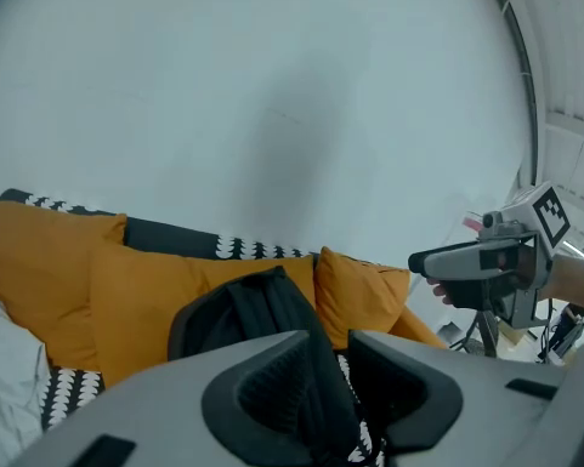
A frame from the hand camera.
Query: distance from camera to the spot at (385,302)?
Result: 648 millimeters or so.
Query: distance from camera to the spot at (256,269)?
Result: 461 millimeters or so.
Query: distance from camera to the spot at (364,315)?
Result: 590 millimeters or so.
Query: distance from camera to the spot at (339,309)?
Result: 529 millimeters or so.
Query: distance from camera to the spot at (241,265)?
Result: 455 millimeters or so.
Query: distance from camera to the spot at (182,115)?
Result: 399 millimeters or so.
